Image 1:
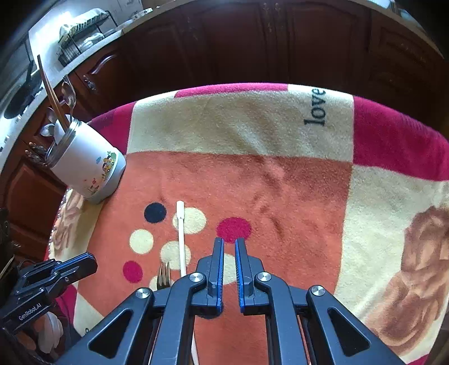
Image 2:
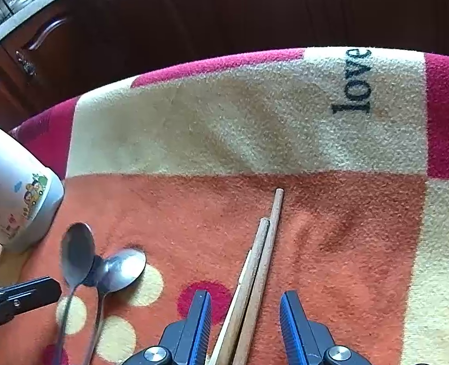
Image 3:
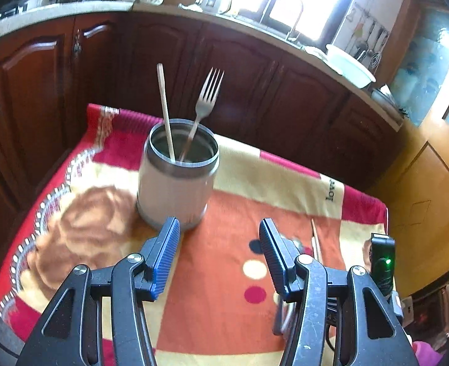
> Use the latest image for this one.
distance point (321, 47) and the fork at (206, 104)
1496 mm
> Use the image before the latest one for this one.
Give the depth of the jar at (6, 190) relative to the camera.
217 mm
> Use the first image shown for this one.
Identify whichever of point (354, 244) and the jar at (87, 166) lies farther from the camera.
The jar at (87, 166)
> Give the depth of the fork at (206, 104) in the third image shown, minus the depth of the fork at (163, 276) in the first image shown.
65 mm
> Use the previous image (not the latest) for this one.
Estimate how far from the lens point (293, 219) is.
166 mm
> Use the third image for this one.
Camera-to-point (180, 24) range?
659 mm
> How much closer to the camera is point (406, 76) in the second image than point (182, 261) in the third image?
92 mm
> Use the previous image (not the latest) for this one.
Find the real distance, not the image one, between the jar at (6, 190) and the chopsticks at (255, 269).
242 mm
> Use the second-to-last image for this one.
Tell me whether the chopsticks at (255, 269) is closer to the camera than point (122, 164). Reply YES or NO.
YES
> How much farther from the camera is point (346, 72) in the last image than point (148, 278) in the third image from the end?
611 mm
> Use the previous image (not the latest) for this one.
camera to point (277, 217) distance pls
169 mm
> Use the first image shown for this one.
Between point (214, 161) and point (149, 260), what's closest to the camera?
Point (149, 260)
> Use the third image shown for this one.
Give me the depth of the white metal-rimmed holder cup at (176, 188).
197 mm
